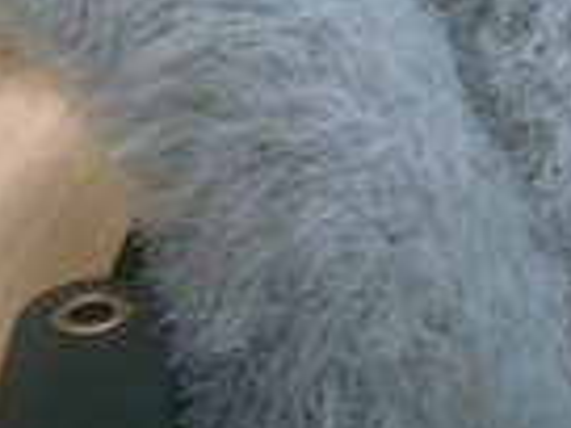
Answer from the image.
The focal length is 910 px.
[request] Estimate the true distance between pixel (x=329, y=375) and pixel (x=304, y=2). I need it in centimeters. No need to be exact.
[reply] Approximately 3cm.
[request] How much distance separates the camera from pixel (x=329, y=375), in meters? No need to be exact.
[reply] Approximately 0.07m.
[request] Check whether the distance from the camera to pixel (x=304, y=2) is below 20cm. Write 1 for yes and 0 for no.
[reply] 1
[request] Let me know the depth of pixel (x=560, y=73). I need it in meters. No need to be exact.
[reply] Somewhere near 0.07m.
